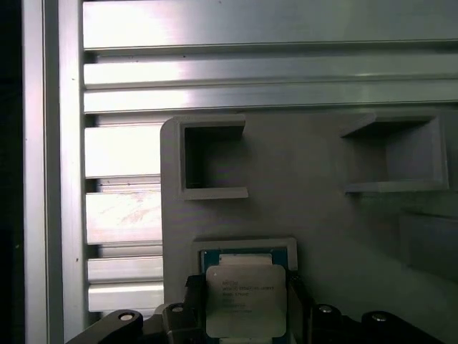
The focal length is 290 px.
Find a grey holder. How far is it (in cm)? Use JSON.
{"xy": [398, 150], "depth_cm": 15.8}
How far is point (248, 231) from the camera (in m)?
0.167
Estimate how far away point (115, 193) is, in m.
0.172
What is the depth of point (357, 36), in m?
0.179
